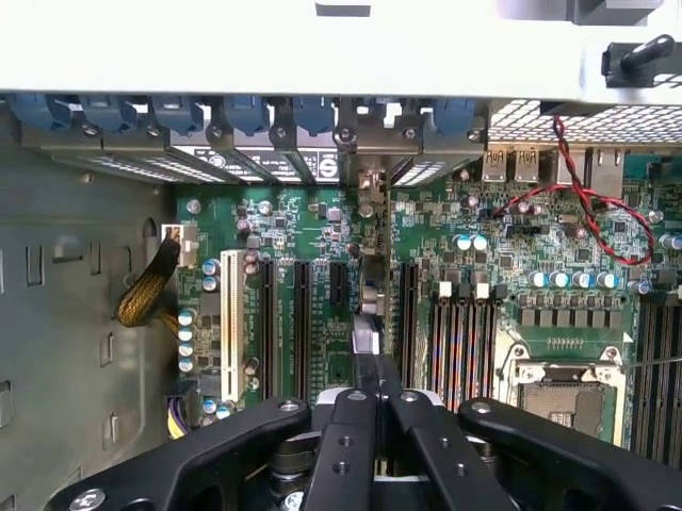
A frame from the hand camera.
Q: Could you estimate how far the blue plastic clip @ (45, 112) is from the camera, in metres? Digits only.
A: 0.119
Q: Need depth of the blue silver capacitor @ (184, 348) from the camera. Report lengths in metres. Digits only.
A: 0.242
